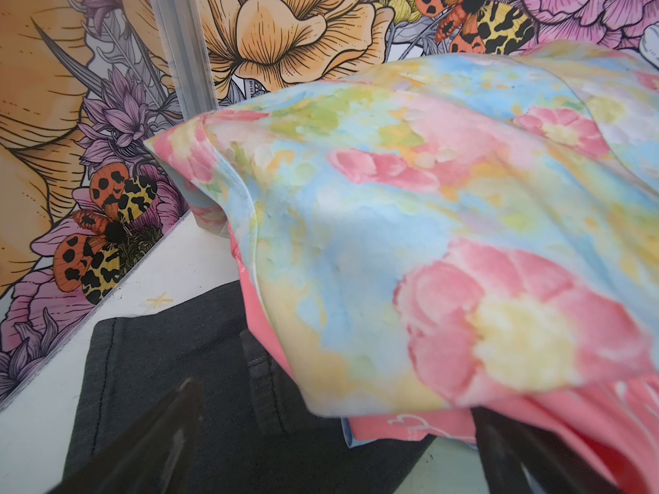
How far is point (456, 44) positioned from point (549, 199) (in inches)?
13.14

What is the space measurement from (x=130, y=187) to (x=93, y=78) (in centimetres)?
11.1

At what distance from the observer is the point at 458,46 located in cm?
33.5

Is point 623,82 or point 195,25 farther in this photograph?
point 195,25

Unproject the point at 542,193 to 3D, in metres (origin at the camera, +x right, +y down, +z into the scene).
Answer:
(0.078, -0.018, 0.098)

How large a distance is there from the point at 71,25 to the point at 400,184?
34.9 cm

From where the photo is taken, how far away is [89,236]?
0.998 feet

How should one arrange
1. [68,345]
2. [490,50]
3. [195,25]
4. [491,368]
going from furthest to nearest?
[195,25]
[490,50]
[68,345]
[491,368]

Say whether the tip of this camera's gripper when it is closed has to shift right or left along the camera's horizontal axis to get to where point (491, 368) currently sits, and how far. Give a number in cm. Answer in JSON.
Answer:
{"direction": "right", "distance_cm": 3.9}

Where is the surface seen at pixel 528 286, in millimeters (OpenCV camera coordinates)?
(55, 10, 75)

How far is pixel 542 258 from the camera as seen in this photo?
7.9cm

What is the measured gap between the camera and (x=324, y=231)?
97 mm

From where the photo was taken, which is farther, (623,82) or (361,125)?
(623,82)

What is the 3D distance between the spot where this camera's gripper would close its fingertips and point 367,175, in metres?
0.07

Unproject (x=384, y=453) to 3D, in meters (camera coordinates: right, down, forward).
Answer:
(0.034, 0.119, 0.174)

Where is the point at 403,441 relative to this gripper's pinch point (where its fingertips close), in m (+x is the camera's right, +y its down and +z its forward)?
(0.045, 0.067, 0.083)

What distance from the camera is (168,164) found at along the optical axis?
0.495 ft

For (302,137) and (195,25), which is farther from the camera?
(195,25)

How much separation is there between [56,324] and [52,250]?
0.232ft

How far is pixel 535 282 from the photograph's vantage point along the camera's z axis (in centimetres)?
7.5

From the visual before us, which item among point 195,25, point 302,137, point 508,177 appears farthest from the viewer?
point 195,25

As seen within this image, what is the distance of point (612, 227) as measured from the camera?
0.301 feet

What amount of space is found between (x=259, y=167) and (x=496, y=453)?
4.87 inches

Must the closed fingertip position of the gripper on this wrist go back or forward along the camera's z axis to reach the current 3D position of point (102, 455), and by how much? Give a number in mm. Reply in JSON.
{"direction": "back", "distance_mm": 31}

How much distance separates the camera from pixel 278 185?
110 millimetres

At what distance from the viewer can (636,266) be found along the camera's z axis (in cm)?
8.3

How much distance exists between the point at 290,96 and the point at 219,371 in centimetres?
18.5
